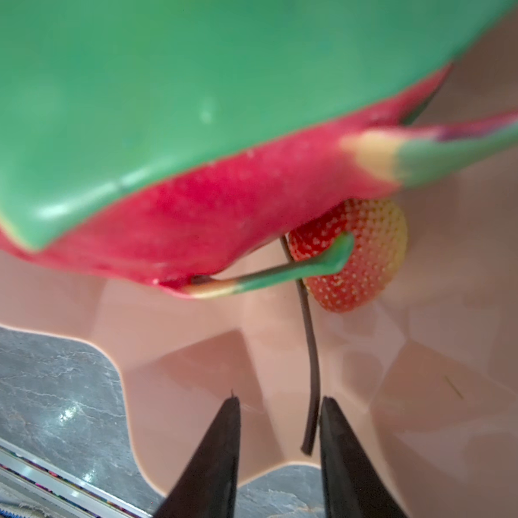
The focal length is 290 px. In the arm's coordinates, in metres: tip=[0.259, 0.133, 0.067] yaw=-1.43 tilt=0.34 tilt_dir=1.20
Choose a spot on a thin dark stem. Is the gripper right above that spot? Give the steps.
Thin dark stem: at (315, 381)
Spot straight below the gripper: (296, 355)
Offset right in the image ≈ 0.009 m
Offset up in the image ≈ -0.006 m
Image right, in the arm's axes = (cos(yaw), sin(yaw)) = (cos(-1.43), sin(-1.43)) = (0.140, -0.990)
Image up, in the arm's axes = (-sin(yaw), cos(yaw)) = (0.990, 0.140)
Move = offset right × image right + offset up × image up = 0.009 × (0.140, -0.990) + (-0.006) × (0.990, 0.140) = (-0.005, -0.010) m
New position = tip + move = (0.259, 0.133) + (-0.005, -0.010) = (0.254, 0.123) m
Distance to move = √((-0.005)² + (-0.010)²) = 0.011 m
Lined up (within 0.02 m)? 0.011 < 0.02, so yes
